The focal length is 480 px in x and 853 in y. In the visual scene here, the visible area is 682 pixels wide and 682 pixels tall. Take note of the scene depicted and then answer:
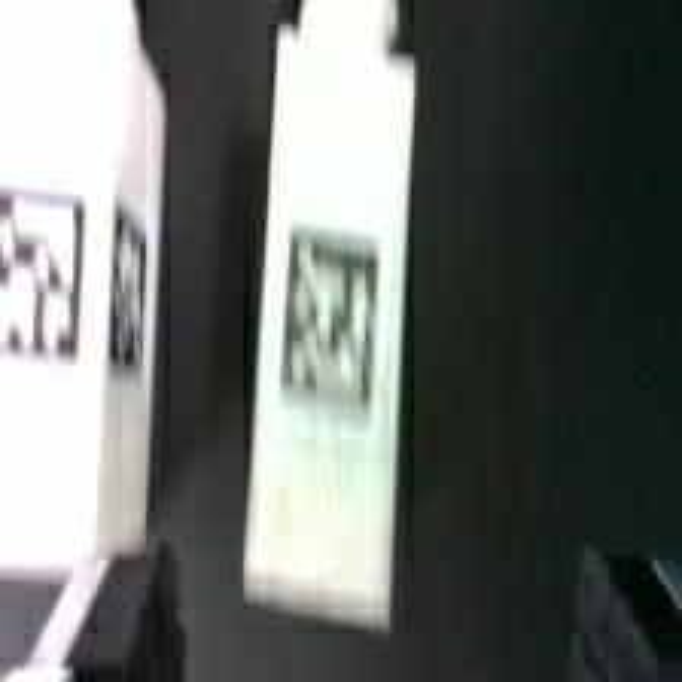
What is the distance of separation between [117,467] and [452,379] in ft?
0.279

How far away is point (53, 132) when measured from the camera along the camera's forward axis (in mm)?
99

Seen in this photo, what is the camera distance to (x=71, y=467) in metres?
0.097

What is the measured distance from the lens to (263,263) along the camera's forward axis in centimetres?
13.1

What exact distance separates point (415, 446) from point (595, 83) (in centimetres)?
7.9

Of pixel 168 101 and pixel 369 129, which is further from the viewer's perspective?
pixel 168 101

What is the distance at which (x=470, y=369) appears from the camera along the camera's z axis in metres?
0.134

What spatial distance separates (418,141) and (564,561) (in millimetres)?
77

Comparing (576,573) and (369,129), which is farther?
(576,573)

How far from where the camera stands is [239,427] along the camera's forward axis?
0.422ft

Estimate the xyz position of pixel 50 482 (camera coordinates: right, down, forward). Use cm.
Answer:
(-5.9, 1.6, 9.6)

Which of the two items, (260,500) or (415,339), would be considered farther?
(415,339)

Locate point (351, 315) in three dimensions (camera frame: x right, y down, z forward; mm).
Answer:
(1, -2, 100)

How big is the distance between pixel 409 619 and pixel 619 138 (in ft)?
0.322

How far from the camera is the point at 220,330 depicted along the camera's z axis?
0.426 feet

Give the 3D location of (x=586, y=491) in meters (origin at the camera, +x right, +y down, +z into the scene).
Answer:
(0.066, 0.024, 0.134)

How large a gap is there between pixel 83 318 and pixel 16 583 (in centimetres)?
5.3

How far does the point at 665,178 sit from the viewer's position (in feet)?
0.460

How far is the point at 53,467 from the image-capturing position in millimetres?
96

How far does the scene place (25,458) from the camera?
9.6 centimetres

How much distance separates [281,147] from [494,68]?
7.0 centimetres
